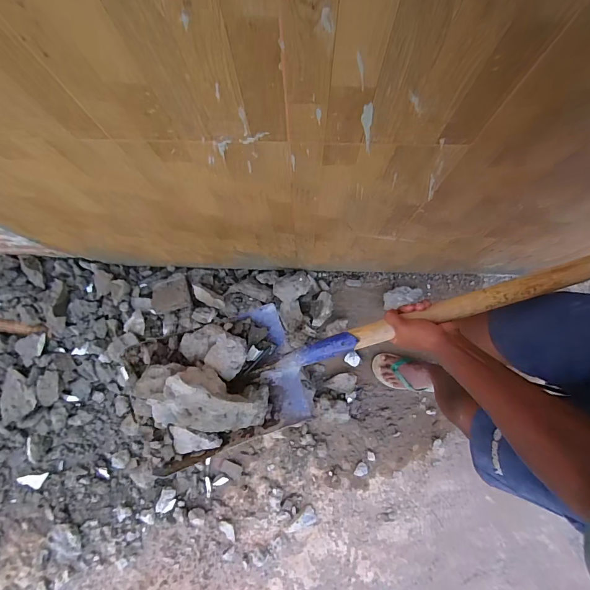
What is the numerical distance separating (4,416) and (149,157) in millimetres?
1160

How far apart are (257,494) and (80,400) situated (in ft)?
2.280

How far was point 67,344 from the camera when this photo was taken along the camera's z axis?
1273 millimetres

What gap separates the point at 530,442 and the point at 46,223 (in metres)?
1.041

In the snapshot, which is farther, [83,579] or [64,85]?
[83,579]

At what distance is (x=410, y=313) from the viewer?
0.613 meters

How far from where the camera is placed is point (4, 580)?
3.946ft

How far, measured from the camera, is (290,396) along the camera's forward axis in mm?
706

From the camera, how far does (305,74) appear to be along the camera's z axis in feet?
1.237

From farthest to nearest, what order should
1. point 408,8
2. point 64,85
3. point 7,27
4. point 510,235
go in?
point 510,235 → point 64,85 → point 7,27 → point 408,8

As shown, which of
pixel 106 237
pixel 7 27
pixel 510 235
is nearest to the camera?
pixel 7 27

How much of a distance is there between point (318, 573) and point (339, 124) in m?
1.376

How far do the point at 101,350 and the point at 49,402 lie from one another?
0.806 ft

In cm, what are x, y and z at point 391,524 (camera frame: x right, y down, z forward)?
(32.7, 77.8, 124.4)

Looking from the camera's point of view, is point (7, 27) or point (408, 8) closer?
point (408, 8)

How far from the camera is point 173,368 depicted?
64.4 cm

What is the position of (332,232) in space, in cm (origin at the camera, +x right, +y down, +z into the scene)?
(8.9, -14.9, 86.8)

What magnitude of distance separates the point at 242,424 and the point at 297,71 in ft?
1.796

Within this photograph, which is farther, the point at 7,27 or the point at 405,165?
the point at 405,165

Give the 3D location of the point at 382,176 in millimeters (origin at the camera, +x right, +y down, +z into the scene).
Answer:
(141, -191, 591)

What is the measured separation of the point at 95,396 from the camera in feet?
4.208

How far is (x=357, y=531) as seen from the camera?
1.248 metres

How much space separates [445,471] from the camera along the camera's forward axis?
1.258 meters
